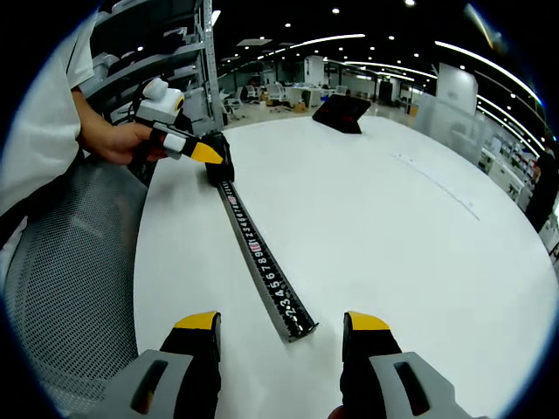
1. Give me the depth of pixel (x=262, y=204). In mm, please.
260 mm
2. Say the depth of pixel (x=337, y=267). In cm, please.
18.2 cm
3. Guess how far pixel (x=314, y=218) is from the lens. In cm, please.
23.5 cm
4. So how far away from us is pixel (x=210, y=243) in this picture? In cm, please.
21.3 cm
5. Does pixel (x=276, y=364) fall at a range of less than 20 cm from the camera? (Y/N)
Y
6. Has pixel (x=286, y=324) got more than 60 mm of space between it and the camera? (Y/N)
Y
